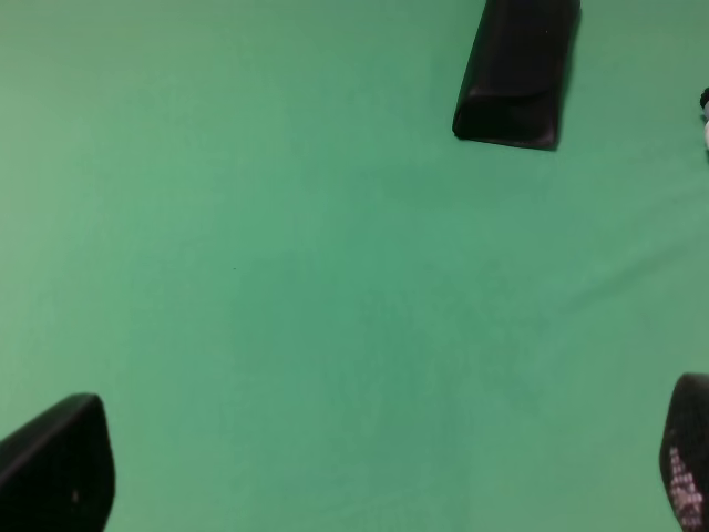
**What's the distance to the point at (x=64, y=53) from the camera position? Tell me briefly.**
It's 16.8 inches away.

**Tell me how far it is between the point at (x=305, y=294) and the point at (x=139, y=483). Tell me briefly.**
They're about 4.9 inches apart.

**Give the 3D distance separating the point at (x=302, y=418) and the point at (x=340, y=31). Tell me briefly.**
The distance is about 10.1 inches.

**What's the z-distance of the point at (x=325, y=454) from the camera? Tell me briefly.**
13.0 inches from the camera.

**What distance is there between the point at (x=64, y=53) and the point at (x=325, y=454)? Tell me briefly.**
Best guess: 11.7 inches.

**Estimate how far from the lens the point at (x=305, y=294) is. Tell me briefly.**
Maybe 14.4 inches.

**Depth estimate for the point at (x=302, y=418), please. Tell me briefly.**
Close to 13.3 inches.

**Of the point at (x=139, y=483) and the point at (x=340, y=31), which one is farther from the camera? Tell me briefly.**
Looks like the point at (x=340, y=31).

